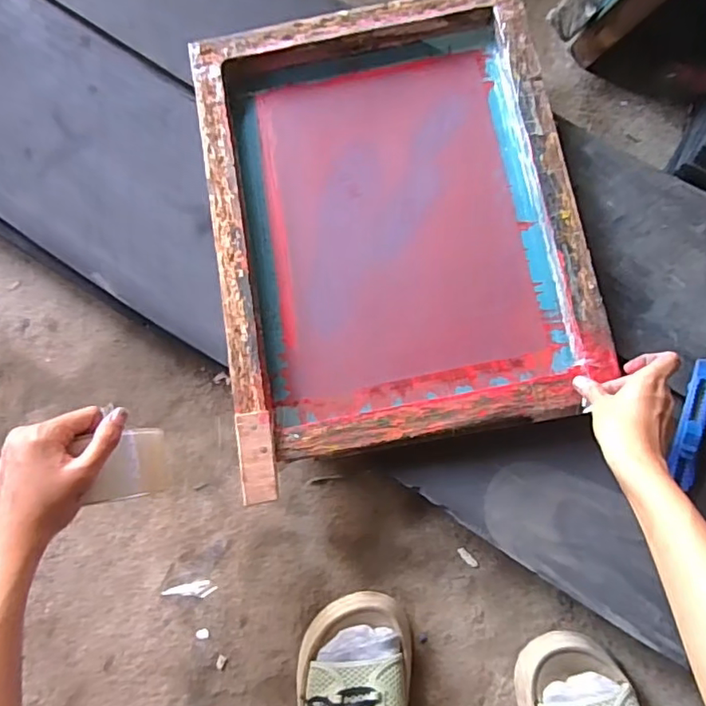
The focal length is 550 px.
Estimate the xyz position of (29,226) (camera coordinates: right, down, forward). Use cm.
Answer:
(-34.3, -13.4, 60.5)

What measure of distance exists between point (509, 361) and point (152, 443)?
1.090 ft

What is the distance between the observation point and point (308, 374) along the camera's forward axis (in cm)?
55.0

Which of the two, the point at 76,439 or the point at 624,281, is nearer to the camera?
the point at 76,439

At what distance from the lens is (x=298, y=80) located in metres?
0.613

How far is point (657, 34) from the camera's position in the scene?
0.654 metres

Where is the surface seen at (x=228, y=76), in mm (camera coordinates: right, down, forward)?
(-130, -295, 597)

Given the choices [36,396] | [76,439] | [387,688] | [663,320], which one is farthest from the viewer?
[36,396]

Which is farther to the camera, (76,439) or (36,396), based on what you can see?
(36,396)

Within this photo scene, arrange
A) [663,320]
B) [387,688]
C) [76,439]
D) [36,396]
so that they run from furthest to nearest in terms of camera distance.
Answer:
[36,396] > [663,320] > [387,688] > [76,439]

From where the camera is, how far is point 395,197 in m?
0.582

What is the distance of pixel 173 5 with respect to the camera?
0.656 m

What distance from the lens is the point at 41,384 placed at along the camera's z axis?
0.618 m

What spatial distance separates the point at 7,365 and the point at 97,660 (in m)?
0.326

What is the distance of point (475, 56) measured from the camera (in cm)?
60.8

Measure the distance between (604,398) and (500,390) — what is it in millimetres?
89

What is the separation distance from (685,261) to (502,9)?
32.5 cm

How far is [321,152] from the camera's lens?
1.951 feet

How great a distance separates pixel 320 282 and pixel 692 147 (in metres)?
0.417

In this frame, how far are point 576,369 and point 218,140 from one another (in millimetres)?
422

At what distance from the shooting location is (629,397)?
0.427 metres

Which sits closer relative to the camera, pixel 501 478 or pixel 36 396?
pixel 501 478

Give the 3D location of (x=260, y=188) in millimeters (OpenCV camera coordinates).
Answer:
(-96, -175, 594)
